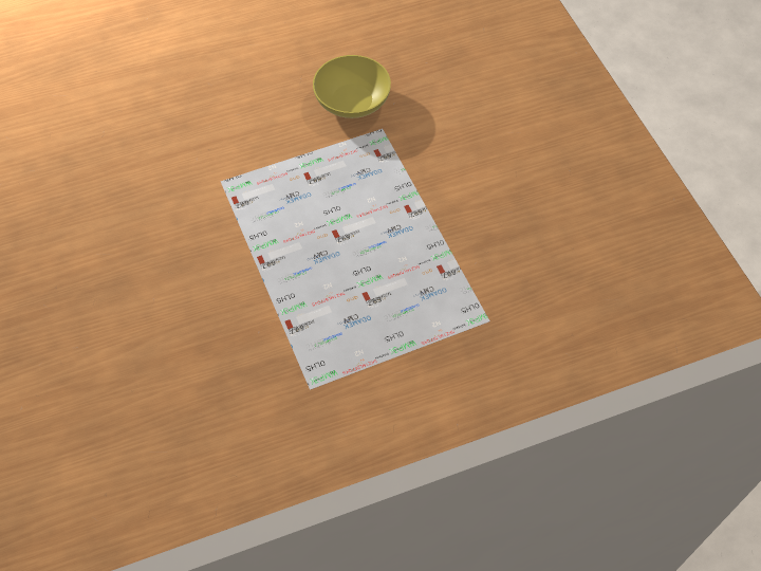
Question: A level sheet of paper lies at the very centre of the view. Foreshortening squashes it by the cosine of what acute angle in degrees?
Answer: 32 deg

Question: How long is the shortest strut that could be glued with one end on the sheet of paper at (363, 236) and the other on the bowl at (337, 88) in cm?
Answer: 2.1 centimeters

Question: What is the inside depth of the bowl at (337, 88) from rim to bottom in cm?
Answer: 2.8 centimeters

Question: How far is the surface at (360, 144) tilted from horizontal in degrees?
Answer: 0 deg

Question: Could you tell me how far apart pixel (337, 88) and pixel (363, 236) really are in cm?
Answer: 22.7 centimeters

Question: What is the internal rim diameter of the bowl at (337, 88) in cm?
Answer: 9.3 centimeters

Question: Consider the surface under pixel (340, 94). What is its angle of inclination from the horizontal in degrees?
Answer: 1 deg

